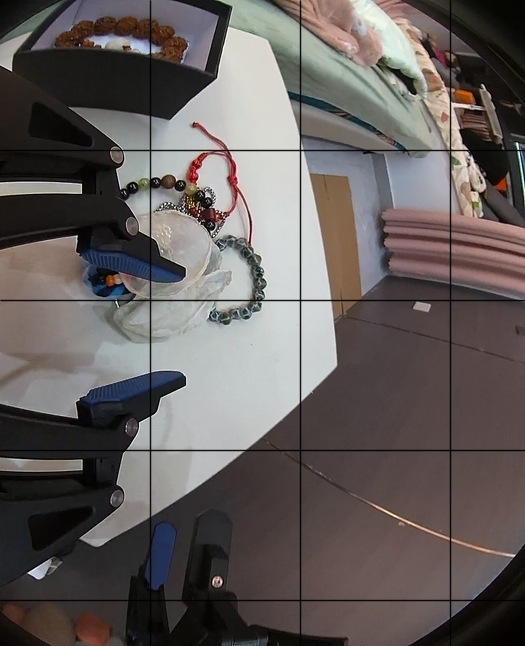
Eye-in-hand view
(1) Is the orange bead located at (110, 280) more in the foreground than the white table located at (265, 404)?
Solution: Yes
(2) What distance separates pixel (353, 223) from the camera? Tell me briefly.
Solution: Around 44.0 in.
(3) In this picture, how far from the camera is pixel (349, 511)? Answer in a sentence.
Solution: It's roughly 15.3 in from the lens.
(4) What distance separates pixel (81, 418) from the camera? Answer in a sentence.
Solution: That's 2.4 in.
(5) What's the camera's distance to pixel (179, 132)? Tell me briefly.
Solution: Depth: 5.2 in.
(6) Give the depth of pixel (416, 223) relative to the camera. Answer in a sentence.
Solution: The camera is 42.9 in from pixel (416, 223).
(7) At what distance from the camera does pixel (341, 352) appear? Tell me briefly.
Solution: About 35.8 in.
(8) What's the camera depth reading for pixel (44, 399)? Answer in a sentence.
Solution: It's roughly 4.5 in from the lens.
